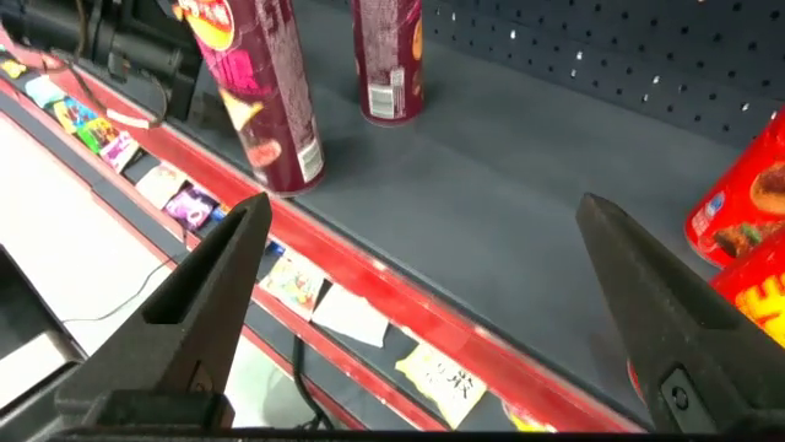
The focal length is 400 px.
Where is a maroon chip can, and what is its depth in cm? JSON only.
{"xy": [396, 22], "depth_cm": 31.2}
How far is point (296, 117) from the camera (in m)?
0.301
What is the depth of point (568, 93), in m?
0.438
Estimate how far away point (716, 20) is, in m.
0.331
